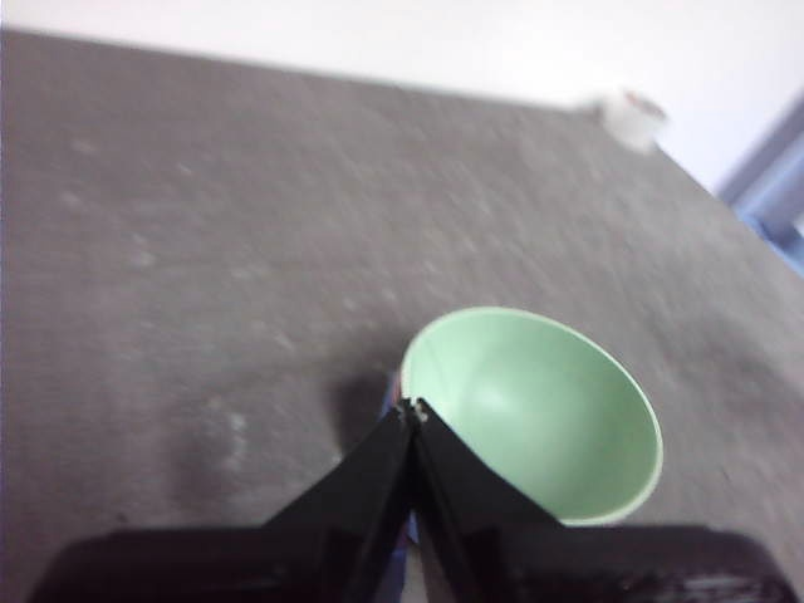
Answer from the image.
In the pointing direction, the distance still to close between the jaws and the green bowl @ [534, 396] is 233 millimeters.
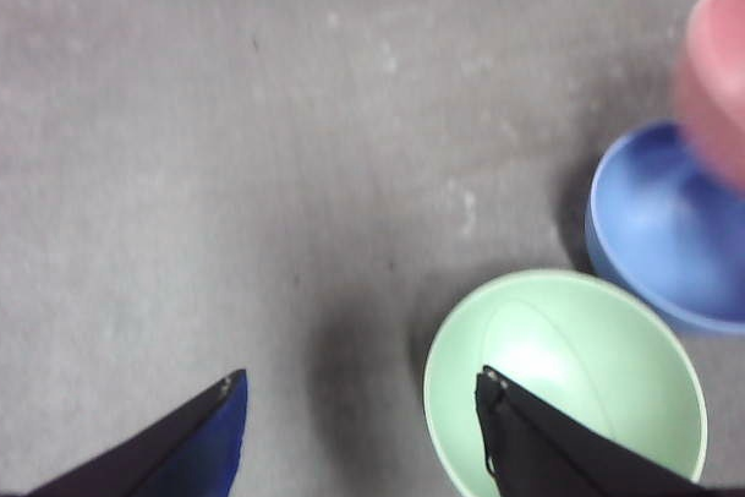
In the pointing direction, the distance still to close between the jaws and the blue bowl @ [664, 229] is 286 millimeters.
